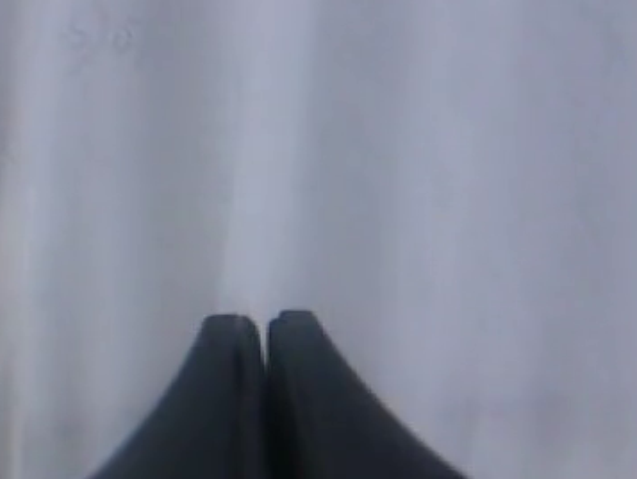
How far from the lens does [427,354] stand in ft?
2.574

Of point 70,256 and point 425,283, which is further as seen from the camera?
point 425,283

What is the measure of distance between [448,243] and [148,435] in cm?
70.1

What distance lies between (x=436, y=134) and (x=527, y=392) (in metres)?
0.257

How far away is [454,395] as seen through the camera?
0.803 meters

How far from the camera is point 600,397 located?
2.835ft

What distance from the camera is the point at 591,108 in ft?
2.640

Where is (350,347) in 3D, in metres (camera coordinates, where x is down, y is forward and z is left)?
(0.091, 0.753, -0.027)

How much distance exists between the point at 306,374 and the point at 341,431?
0.013 meters

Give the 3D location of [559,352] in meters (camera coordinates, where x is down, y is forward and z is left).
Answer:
(0.103, 0.838, -0.220)

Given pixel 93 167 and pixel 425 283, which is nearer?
pixel 93 167

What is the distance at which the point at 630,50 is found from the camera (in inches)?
31.83

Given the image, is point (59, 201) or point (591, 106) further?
point (591, 106)

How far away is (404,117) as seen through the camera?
0.735m

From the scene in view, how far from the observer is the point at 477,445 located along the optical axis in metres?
0.822

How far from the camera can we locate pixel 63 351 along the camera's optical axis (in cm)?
66.0

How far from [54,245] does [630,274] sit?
531 millimetres

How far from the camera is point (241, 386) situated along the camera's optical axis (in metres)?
0.094

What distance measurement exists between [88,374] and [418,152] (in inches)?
12.74

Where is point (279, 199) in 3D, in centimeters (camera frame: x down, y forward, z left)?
(-3.2, 70.3, 3.2)

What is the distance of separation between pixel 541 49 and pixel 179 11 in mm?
325
